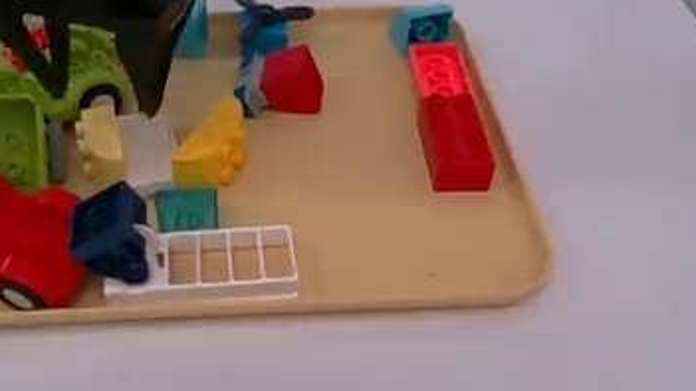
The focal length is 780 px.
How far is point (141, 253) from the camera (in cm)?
37.2
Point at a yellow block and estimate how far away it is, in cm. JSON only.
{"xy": [209, 159], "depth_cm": 42.6}
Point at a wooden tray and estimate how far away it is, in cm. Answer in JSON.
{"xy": [342, 175], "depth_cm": 45.5}
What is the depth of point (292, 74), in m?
0.477
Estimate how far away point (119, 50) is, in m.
0.356
